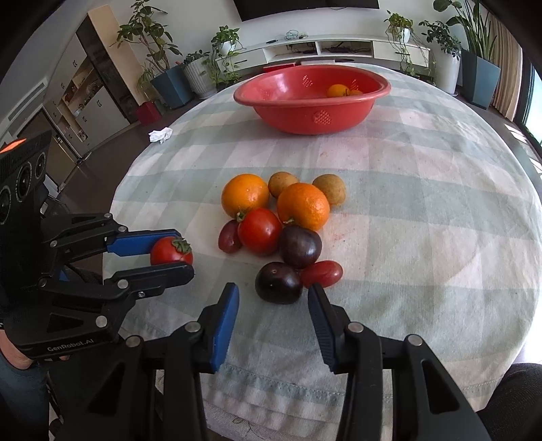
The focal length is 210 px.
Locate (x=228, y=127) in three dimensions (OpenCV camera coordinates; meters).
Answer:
(-0.067, -0.170, 0.290)

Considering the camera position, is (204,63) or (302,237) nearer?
(302,237)

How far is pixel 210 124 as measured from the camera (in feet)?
1.036

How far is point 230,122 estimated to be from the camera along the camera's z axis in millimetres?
299

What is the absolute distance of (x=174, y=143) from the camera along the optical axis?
318 millimetres

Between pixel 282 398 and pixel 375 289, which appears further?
pixel 375 289

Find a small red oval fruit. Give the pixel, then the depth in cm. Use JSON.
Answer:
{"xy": [321, 273], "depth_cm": 12.2}

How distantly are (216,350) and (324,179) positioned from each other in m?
0.135

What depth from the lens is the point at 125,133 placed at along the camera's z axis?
8.013ft

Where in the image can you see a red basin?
[312, 98]

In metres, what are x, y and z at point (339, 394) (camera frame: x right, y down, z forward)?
(0.039, 0.091, 0.089)

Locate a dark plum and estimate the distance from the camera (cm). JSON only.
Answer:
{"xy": [278, 283], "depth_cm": 11.8}

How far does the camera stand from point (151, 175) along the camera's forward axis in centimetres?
28.3

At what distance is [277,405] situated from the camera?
92 millimetres

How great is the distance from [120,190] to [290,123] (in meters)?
0.310

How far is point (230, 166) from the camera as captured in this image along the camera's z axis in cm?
23.0

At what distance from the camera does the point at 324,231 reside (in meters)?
0.153

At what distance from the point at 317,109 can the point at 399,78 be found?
0.348 m

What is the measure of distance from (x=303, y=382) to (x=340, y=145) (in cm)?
21.9

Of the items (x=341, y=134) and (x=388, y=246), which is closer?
(x=388, y=246)
